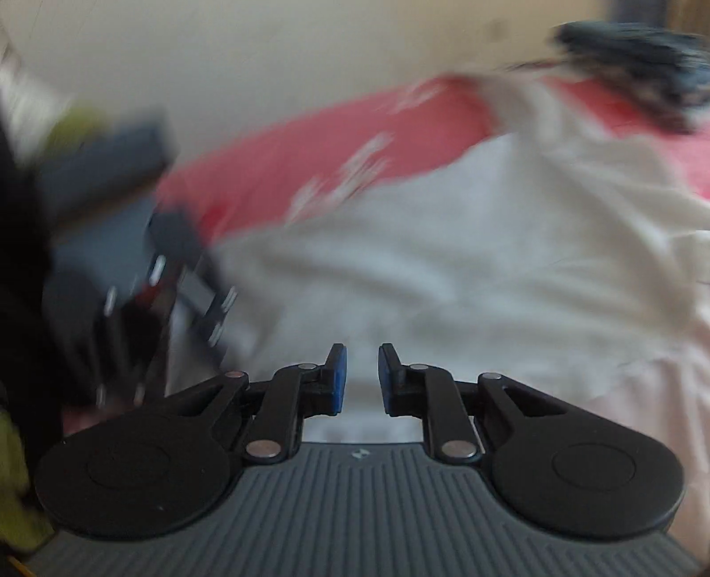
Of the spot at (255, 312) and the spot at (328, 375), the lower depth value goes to the spot at (328, 375).
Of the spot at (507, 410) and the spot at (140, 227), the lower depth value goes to the spot at (507, 410).
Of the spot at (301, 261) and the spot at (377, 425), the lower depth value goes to the spot at (377, 425).
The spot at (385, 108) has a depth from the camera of 416 mm.
